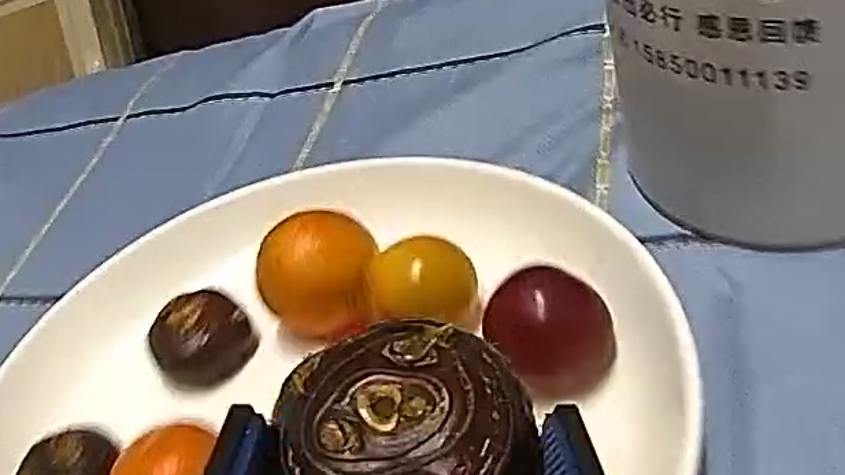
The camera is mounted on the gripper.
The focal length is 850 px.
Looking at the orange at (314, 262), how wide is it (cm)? 4 cm
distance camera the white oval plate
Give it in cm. 32 cm
